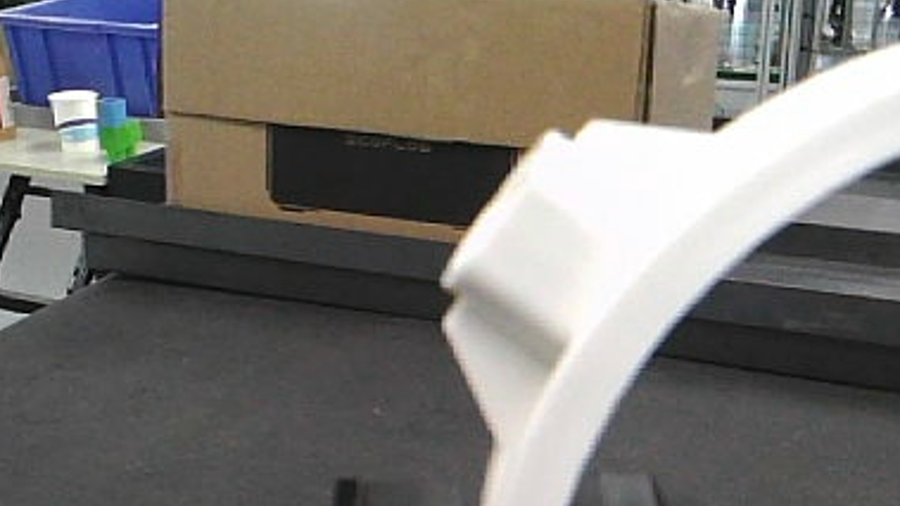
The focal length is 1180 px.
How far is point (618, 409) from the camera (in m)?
0.890
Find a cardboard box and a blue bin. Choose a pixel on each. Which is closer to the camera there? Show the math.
Cardboard box: at (328, 100), depth ≈ 103.9 cm
Blue bin: at (96, 36), depth ≈ 175.6 cm
Depths: 103.9 < 175.6
Closer to the camera: cardboard box
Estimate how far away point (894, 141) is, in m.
0.087
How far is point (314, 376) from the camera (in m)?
0.942
